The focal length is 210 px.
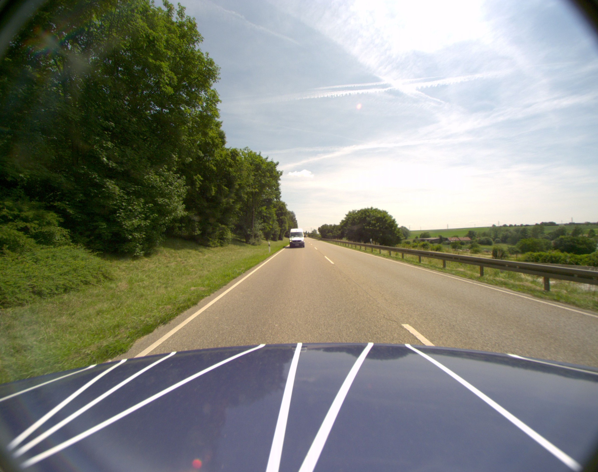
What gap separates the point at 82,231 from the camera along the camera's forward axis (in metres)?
9.47

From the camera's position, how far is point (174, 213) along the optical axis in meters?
13.1

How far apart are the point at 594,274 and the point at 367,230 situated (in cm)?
3136

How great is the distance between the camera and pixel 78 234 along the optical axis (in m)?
9.92

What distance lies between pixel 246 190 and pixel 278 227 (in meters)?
35.9

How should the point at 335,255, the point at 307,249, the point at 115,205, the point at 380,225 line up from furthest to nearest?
1. the point at 380,225
2. the point at 307,249
3. the point at 335,255
4. the point at 115,205

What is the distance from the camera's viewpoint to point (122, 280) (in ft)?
27.4

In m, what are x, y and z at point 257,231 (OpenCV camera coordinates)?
(-7.23, -1.08, 35.32)

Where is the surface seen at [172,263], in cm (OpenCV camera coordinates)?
(-772, 151, 1269)

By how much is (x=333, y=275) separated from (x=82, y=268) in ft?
29.1

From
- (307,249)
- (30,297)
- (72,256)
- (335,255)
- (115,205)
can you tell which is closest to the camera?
(30,297)

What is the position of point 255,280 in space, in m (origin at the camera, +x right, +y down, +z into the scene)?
(-1.76, 1.65, 8.29)

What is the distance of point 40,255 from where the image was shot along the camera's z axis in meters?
6.87

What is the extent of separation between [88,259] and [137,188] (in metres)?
4.52

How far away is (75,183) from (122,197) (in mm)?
1722

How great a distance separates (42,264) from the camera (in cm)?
662

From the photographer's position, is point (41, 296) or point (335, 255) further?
point (335, 255)

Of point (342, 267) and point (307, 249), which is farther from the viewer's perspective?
point (307, 249)

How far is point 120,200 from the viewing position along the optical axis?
10.5 m

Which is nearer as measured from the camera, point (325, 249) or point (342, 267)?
point (342, 267)

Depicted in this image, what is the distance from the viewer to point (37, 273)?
5.93 meters

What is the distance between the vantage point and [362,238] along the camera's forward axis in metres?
55.3

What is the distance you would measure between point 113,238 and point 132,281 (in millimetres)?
4406
